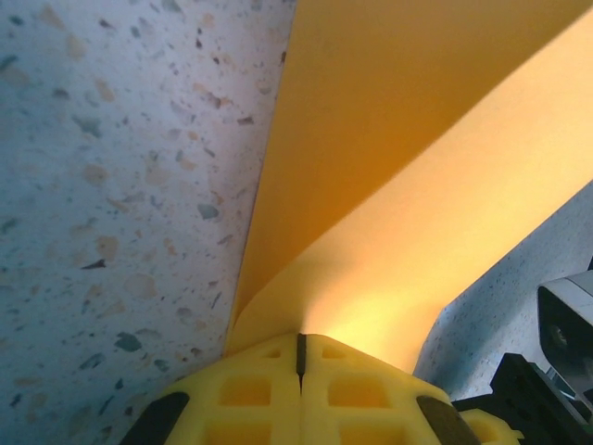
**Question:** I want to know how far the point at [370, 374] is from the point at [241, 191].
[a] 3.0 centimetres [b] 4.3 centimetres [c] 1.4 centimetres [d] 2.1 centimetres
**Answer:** [b]

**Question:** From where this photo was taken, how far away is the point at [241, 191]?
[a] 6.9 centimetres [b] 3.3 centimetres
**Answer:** [a]

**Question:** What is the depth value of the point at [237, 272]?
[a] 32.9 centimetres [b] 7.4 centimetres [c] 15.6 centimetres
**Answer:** [b]

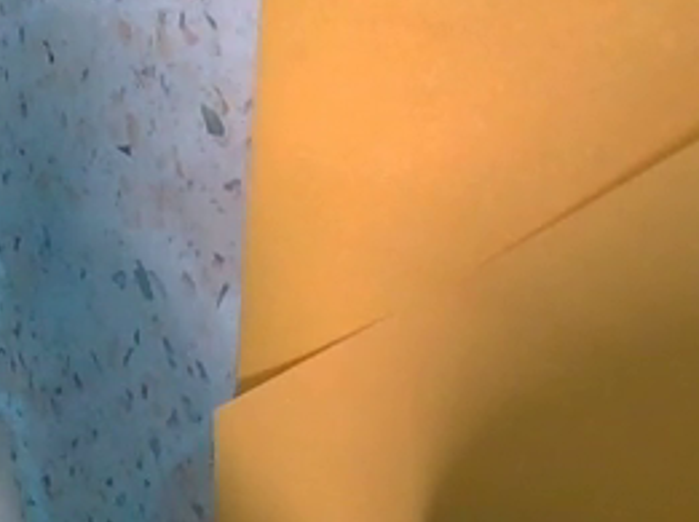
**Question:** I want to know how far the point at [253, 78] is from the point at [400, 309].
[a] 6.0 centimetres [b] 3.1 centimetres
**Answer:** [b]

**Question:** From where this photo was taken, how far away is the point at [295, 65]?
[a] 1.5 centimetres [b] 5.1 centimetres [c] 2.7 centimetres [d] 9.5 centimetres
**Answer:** [d]

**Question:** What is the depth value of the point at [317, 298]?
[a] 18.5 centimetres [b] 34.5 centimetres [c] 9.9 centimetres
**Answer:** [c]

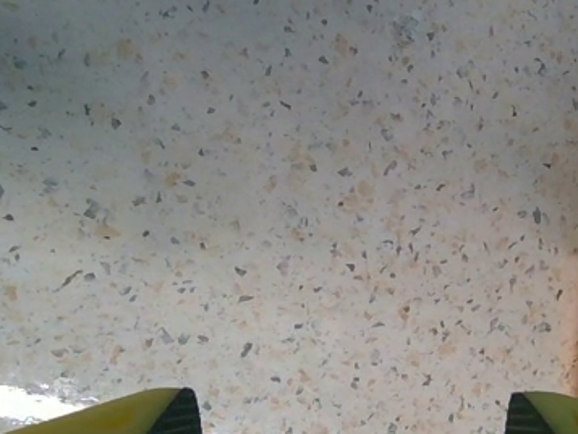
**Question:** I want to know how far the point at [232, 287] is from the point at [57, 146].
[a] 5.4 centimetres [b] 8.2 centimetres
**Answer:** [a]

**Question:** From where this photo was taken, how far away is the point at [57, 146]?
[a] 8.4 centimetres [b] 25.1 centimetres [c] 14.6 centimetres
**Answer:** [c]

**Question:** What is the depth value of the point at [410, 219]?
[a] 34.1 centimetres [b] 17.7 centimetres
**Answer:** [b]

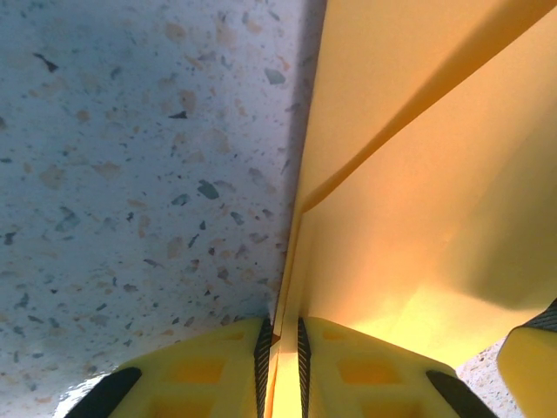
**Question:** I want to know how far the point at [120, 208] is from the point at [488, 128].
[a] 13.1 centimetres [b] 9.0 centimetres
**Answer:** [b]

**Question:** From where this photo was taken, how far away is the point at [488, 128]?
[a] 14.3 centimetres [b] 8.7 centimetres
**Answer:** [b]

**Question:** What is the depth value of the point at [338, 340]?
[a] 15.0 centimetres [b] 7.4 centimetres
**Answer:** [b]

